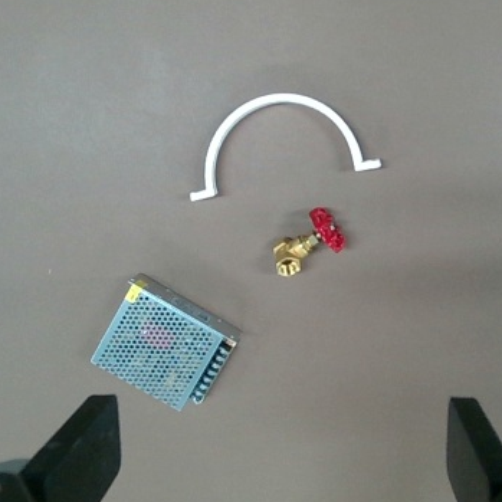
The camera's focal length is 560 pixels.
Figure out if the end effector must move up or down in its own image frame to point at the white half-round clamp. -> up
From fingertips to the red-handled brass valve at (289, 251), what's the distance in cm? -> 41.4 cm
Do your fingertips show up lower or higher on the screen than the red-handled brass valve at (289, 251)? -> lower
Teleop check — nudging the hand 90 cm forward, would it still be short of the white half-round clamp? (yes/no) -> no
